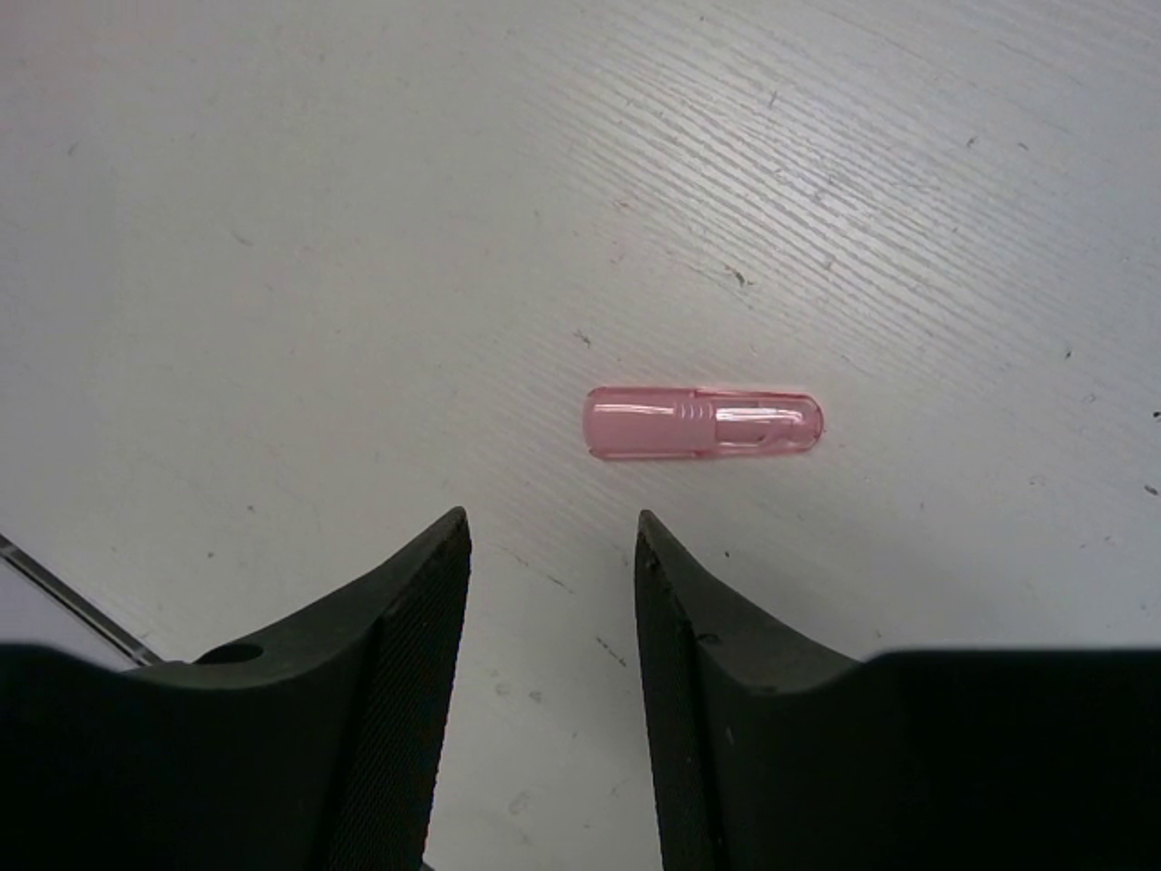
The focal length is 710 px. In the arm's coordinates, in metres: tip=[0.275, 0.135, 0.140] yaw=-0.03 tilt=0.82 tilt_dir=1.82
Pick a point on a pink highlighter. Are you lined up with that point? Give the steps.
Pink highlighter: at (630, 421)
Going straight down, the gripper lands at: (653, 460)
Offset right in the picture ~ -0.008 m
Offset up in the picture ~ 0.014 m
Picture right, in the arm's axes = (cos(yaw), sin(yaw)) = (cos(-0.03), sin(-0.03)) = (1.000, -0.030)
Picture up, in the arm's axes = (-sin(yaw), cos(yaw)) = (0.030, 1.000)
Move = offset right * picture right + offset up * picture up = -0.008 * (1.000, -0.030) + 0.014 * (0.030, 1.000) = (-0.008, 0.014) m
Goal = tip + move = (0.275, 0.135) + (-0.008, 0.014) = (0.267, 0.149) m
Distance to move = sqrt((-0.008)**2 + 0.014**2) = 0.016 m
Lined up (within 0.02 m)? 0.016 < 0.02, so yes
